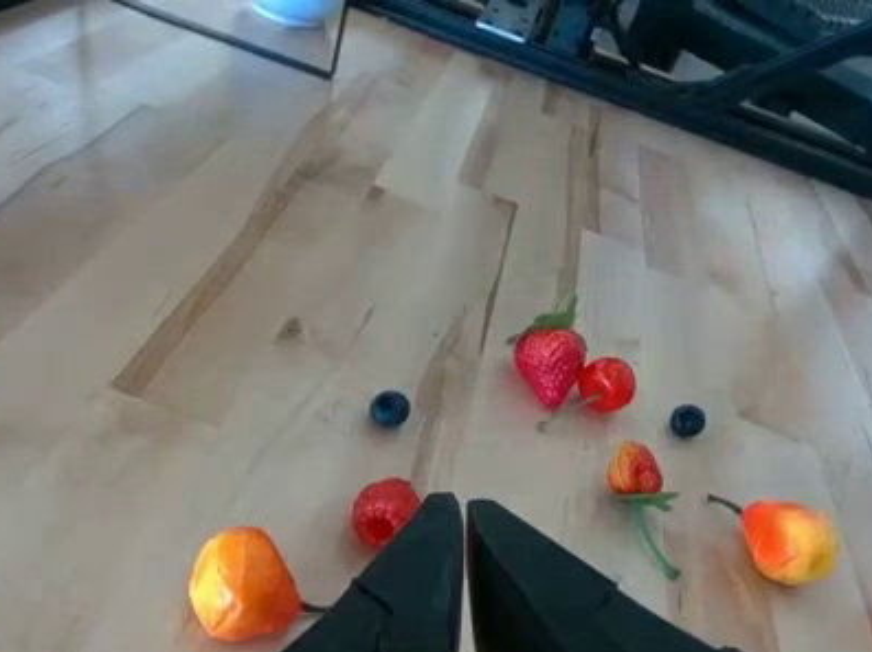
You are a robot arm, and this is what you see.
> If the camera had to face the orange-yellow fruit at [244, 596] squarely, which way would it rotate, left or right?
Left
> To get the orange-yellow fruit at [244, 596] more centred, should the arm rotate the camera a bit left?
Yes
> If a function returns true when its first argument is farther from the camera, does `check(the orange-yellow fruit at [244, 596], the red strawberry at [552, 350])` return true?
No
